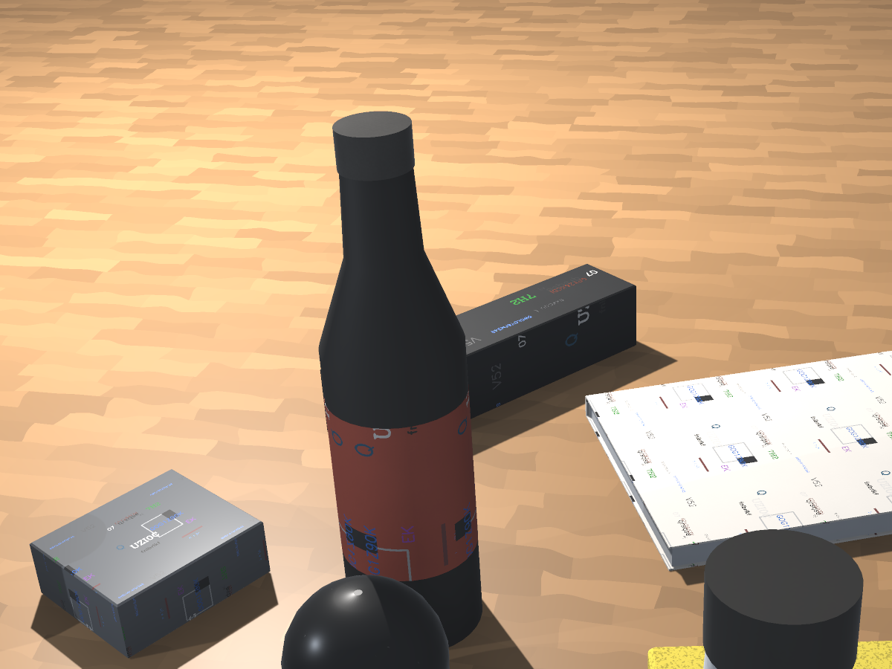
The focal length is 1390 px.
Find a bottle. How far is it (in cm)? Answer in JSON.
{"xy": [398, 386], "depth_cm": 54.2}
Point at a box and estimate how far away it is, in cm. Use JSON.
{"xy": [150, 560], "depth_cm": 62.7}
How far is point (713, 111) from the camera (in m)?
1.211
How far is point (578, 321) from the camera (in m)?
0.802
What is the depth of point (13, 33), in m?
1.600
